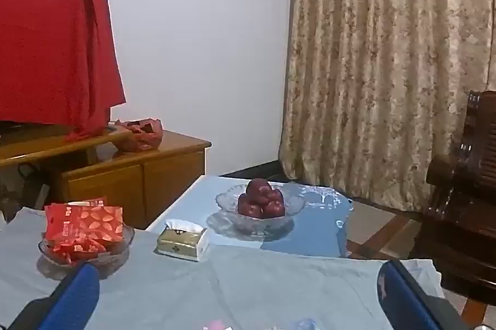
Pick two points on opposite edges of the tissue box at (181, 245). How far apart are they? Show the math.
Actual size ≈ 10.1 cm
Edges: (178, 259), (188, 220)
Size in pixels = √((188 - 178)² + (259 - 220)²) = 40 px
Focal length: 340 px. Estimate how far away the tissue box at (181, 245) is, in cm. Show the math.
Distance from the camera = focal length × actual size / size in pixels = 340 × 10.1 / 40 = 85.8 cm
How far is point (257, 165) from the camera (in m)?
2.765
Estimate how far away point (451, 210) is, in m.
1.451
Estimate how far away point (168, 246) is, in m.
0.832
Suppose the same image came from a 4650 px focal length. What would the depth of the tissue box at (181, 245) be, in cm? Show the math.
Distance from the camera = focal length × actual size / size in pixels = 4650 × 10.1 / 40 = 1174.1 cm
